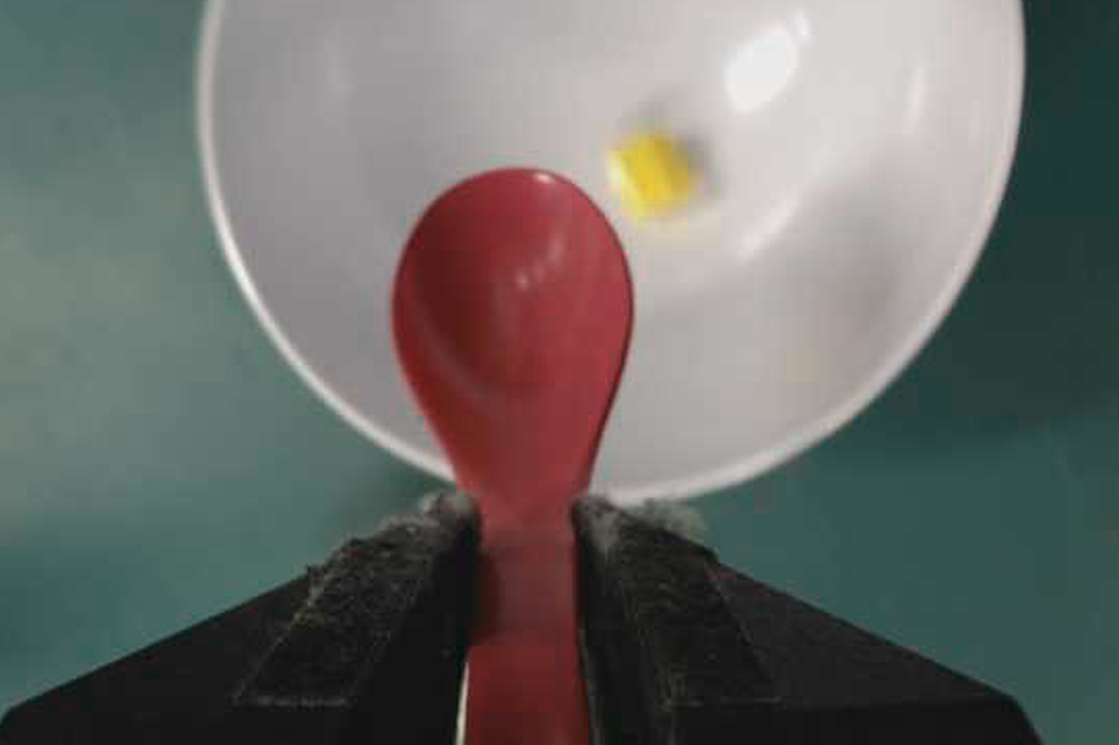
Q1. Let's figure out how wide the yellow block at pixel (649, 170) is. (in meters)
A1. 0.017 meters

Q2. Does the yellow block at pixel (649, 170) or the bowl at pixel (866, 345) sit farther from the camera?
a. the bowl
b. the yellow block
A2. b.

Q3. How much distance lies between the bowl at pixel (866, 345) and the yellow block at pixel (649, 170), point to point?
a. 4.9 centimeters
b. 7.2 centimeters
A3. b.

